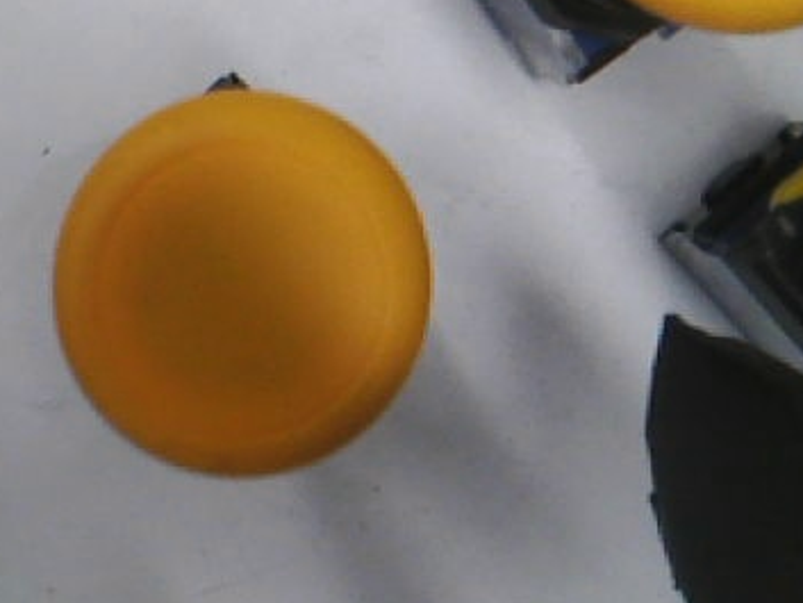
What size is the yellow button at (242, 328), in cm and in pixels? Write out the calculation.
True size: about 3.8 cm
Endpoints: (242, 92), (242, 472)
Size in pixels = 472 - 92 = 380 px
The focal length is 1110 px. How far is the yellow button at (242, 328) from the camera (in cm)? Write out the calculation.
Distance from the camera = focal length * true size / size in pixels = 1110 * 3.8 / 380 = 11.1 cm
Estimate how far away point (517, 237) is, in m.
0.185
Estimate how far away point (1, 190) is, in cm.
18.4
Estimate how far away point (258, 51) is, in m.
0.184
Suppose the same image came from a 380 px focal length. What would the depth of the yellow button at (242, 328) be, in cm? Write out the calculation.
Distance from the camera = focal length * true size / size in pixels = 380 * 3.8 / 380 = 3.8 cm
